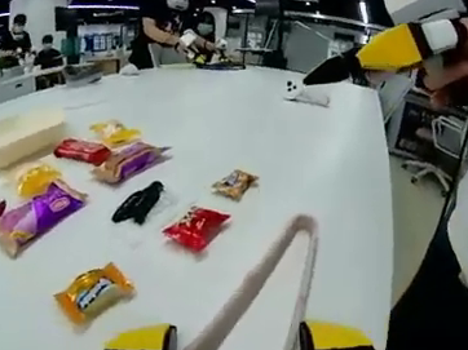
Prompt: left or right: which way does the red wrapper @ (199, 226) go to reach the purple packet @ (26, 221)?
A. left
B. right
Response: A

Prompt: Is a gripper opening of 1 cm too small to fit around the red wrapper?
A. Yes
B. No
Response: A

